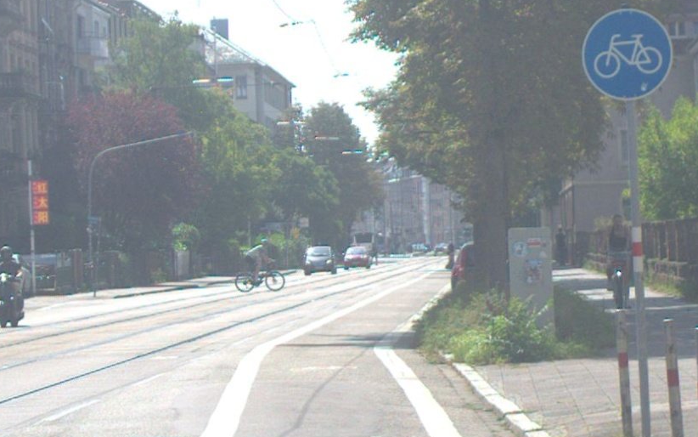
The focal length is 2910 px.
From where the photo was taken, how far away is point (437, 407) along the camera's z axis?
84.0 ft

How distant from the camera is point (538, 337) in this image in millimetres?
33662

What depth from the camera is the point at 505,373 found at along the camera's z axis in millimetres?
30164

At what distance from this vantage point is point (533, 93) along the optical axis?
40286 millimetres

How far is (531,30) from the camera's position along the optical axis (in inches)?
1582

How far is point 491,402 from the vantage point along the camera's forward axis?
26675 millimetres

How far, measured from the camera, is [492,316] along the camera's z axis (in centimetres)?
3781

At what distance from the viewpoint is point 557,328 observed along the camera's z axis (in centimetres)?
3365

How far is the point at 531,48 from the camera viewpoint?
4026cm
